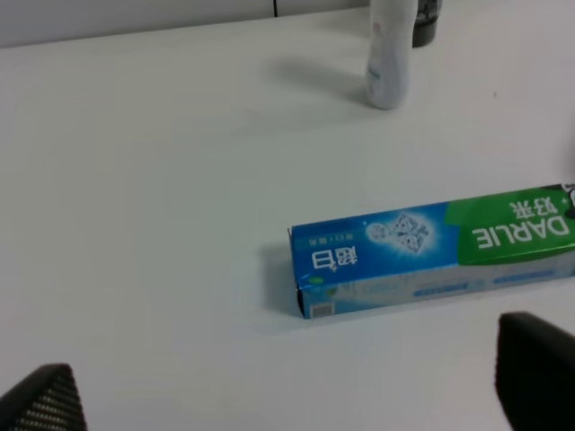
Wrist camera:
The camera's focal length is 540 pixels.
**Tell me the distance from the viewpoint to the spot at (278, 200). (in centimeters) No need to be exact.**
47

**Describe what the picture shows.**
A blue and green Darlie box lies upside down to the camera on a white surface, with a white cylindrical object and a dark object behind it near the top edge and dark gripper tips at the lower corners.

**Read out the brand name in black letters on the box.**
DARLIE, but the letters are white.

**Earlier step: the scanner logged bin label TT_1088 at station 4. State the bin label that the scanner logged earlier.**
The logged bin label was TT_1088.

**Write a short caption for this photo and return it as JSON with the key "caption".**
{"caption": "A blue and green Darlie toothpaste box lying on a white surface"}

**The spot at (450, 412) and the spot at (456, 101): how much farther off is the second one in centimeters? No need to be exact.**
20

